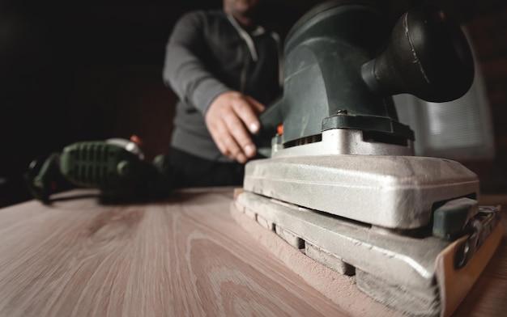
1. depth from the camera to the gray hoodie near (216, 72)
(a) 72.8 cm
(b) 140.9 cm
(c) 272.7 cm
(a)
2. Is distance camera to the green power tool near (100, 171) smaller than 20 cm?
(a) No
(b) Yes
(a)
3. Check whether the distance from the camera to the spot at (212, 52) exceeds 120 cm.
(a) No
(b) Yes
(a)
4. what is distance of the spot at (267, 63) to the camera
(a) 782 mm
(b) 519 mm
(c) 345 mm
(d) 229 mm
(a)
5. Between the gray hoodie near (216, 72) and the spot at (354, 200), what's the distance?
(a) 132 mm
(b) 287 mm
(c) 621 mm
(c)
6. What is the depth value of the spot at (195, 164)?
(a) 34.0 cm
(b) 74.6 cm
(b)
